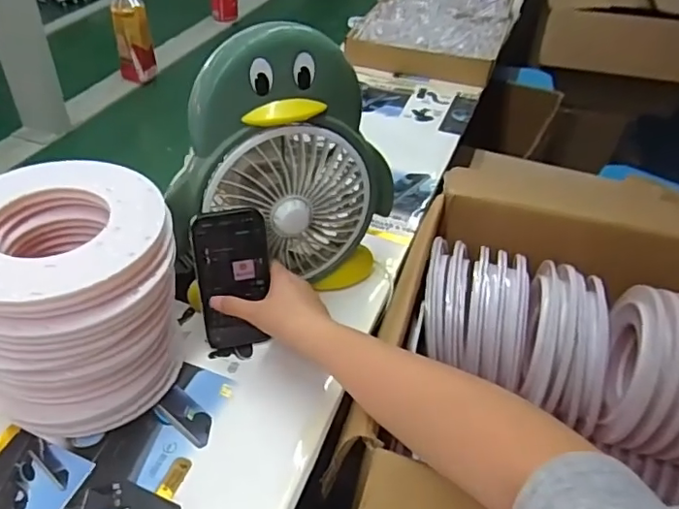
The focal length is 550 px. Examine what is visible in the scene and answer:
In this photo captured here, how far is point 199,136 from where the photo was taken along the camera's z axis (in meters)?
0.526

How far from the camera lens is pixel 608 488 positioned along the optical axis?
0.326 m

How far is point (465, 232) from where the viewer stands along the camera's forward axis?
77.2cm

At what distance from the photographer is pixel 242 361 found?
58.1cm

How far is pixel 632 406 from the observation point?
658 mm

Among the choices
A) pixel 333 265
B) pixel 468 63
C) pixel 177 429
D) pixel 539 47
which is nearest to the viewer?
pixel 177 429

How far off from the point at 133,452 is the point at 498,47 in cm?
112.6

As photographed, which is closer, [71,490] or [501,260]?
[71,490]

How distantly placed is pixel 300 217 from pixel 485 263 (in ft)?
0.829

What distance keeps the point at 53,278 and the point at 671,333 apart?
0.641 metres

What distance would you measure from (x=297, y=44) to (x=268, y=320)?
25.7cm

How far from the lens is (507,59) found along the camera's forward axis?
95.42 inches

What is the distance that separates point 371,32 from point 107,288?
99.3 cm

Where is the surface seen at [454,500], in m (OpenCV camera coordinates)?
(0.088, 0.193, 0.430)

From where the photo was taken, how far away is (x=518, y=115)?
5.650ft

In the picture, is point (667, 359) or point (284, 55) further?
point (667, 359)

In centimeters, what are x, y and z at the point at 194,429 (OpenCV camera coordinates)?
(-14.1, 17.0, 50.8)

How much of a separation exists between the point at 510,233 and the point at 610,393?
0.825 ft

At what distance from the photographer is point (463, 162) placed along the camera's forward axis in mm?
1232

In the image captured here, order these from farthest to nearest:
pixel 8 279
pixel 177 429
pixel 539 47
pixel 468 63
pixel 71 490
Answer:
pixel 539 47, pixel 468 63, pixel 177 429, pixel 71 490, pixel 8 279

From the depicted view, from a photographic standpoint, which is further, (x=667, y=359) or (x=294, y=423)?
(x=667, y=359)

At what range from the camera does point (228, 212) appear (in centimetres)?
54.4

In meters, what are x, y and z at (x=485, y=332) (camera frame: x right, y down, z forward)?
(0.167, 0.092, 0.663)
